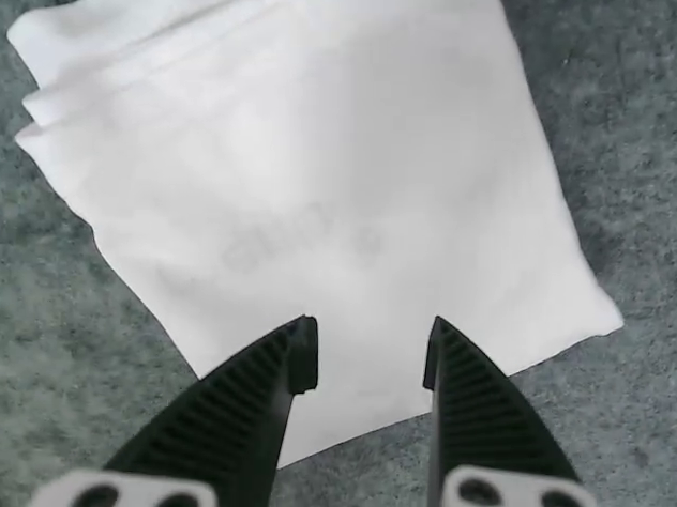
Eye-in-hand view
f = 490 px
Kindly provide the distance between the spot at pixel (328, 288) and the folded white shirt at (319, 178). (in mm) No need to be exact. Format: JSON
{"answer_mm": 41}
Tell me which of the spot at pixel (121, 486) and the folded white shirt at (319, 178) sits nearer to the lens. Format: JSON
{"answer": "spot at pixel (121, 486)"}
Kindly provide the distance between the spot at pixel (347, 151) and the spot at pixel (576, 151). (in mm) No need to be exact. Format: JSON
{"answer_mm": 79}
The spot at pixel (328, 246) is how far from the camera in mm? No need to be exact. Format: JSON
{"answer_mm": 173}
Which is nearer to us in this shot, the spot at pixel (107, 159) or the spot at pixel (73, 396)? Format: JSON
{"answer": "spot at pixel (107, 159)"}
Depth of the spot at pixel (576, 151) from the viewer in mm? No need to be exact. Format: JSON
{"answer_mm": 168}
distance camera the spot at pixel (328, 288)
(in mm) No need to be exact. Format: JSON
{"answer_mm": 177}
